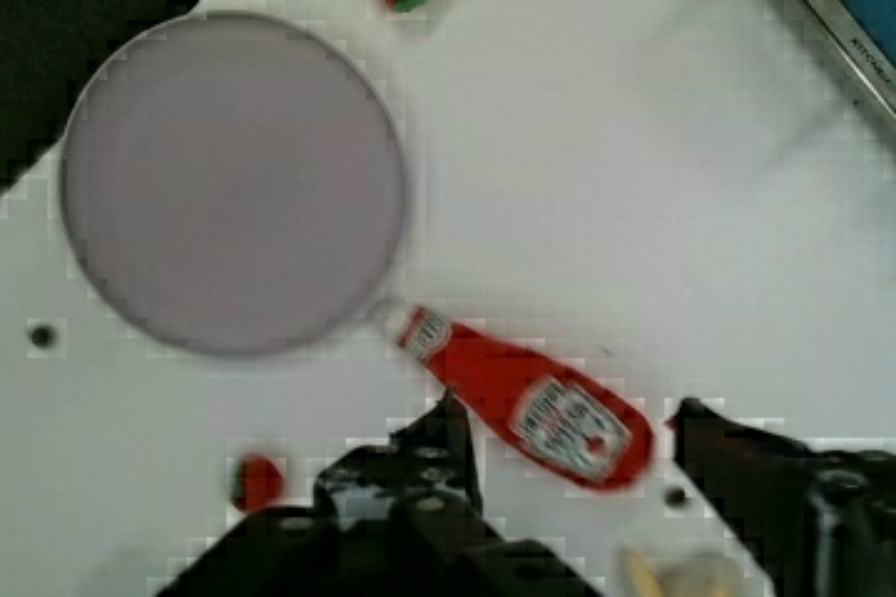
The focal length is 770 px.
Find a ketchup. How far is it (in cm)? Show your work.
Pixel: (523, 401)
Edges: (404, 329), (646, 467)
Size in pixels = √((646 - 404)² + (467 - 329)²) = 279 px
Physical size ≈ 18.3 cm
Depth = focal length · physical size / size in pixels = 770 · 18.3 / 279 = 50.5 cm
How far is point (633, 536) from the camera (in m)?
0.548
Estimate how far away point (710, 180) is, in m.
0.548
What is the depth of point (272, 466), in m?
0.537
